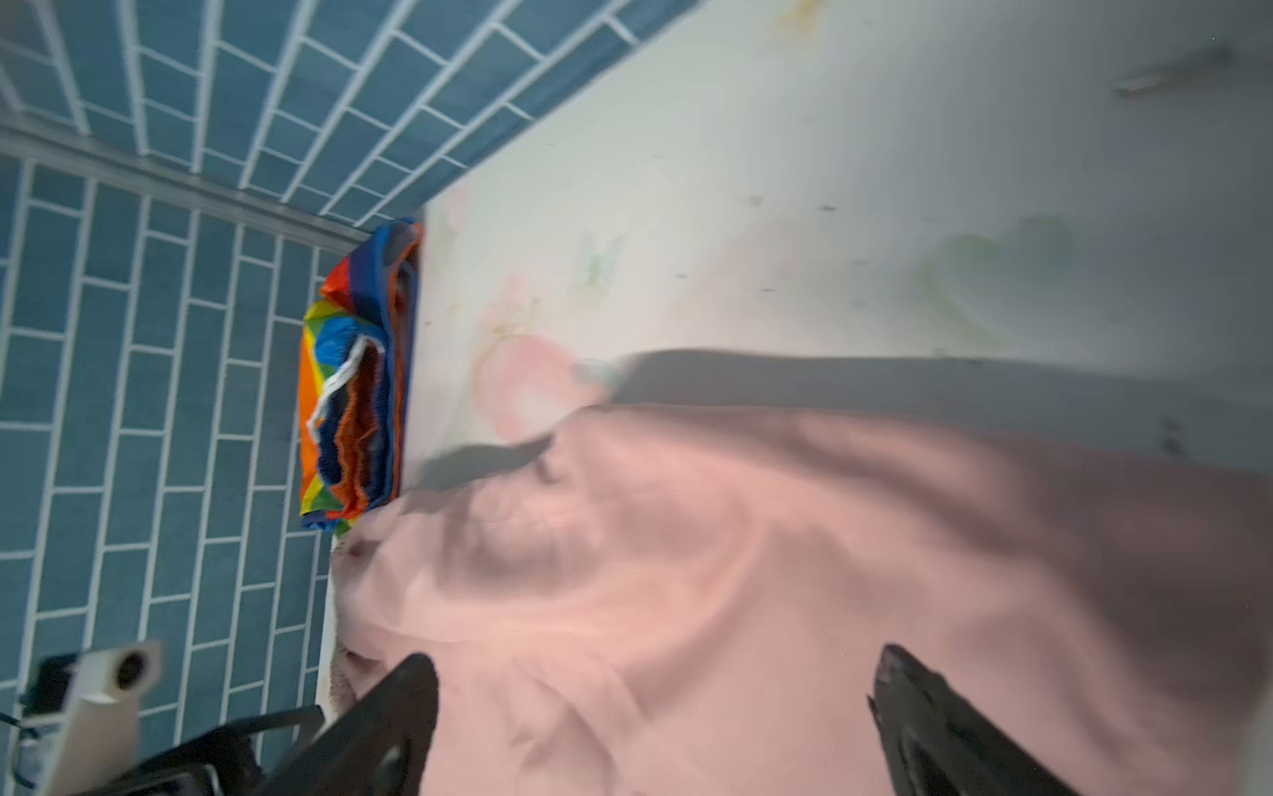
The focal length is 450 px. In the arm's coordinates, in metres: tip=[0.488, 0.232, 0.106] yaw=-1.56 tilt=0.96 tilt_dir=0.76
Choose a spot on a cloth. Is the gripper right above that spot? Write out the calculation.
Cloth: pixel (652, 598)
Spot straight below the gripper: (813, 600)
Gap right in the image ≈ -0.064 m
Gap up in the image ≈ -0.006 m
Image right, in the arm's axes = (cos(yaw), sin(yaw)) = (cos(-1.56), sin(-1.56)) = (0.011, -1.000)
Image up, in the arm's axes = (-sin(yaw), cos(yaw)) = (1.000, 0.011)
Move = gap right × image right + gap up × image up = -0.064 × (0.011, -1.000) + (-0.006) × (1.000, 0.011) = (-0.007, 0.064) m
New position = tip + move = (0.488, 0.232) + (-0.007, 0.064) = (0.481, 0.296) m
Distance to move = √((-0.007)² + 0.064²) = 0.064 m
Lined up (within 0.02 m)? 0.064 ≥ 0.02, so no
